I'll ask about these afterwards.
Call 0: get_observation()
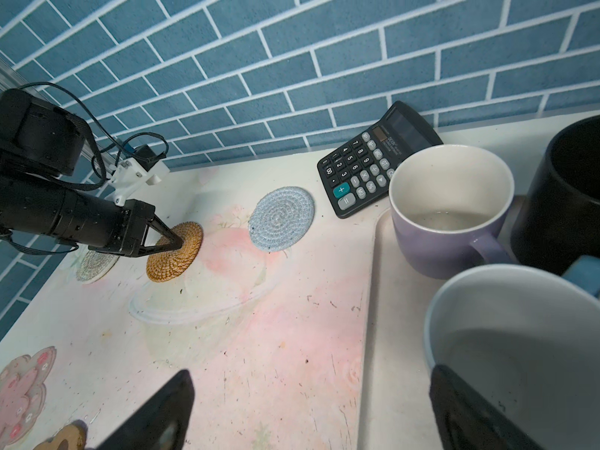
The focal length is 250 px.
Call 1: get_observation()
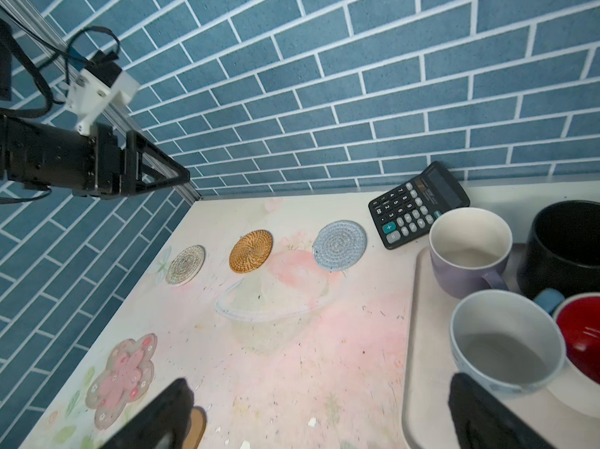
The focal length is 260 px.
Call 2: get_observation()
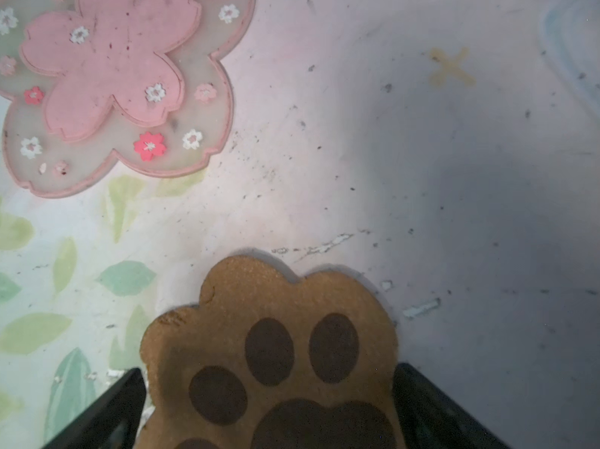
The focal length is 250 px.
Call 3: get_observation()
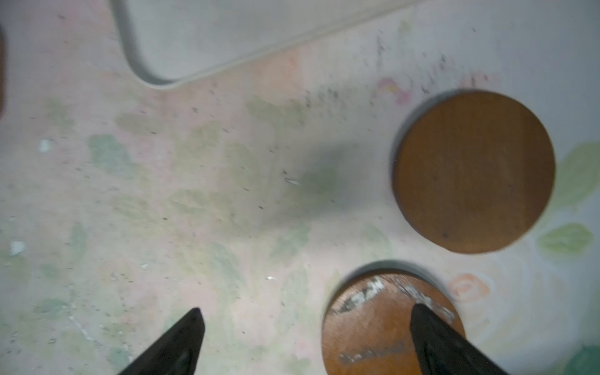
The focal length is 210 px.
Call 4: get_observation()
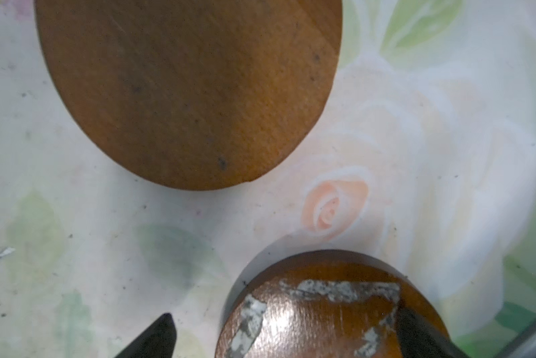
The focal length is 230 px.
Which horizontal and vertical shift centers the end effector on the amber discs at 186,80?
left 1 inch, up 3 inches
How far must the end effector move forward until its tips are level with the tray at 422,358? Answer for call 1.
7 inches
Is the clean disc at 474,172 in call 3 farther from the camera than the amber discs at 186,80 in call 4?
yes
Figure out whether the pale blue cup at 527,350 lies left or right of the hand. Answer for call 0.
right
